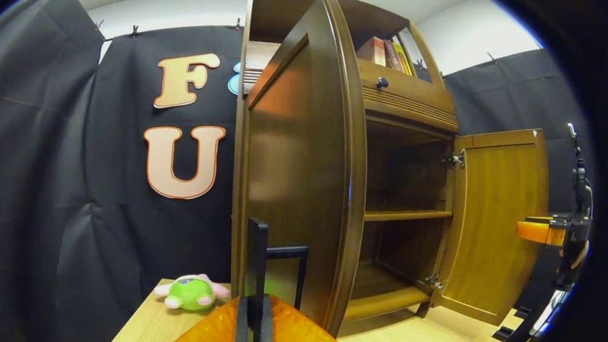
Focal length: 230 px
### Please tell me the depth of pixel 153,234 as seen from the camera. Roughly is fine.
Approximately 75 cm

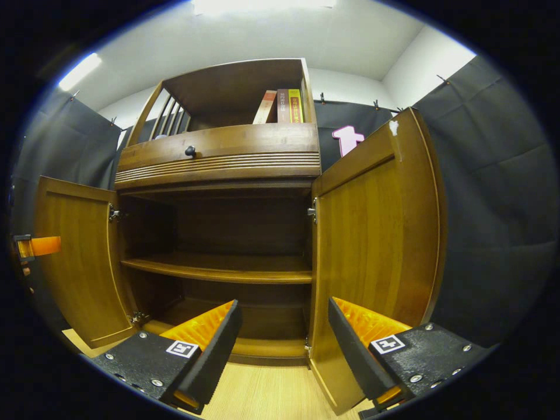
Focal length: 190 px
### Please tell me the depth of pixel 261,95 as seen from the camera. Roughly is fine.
Approximately 76 cm

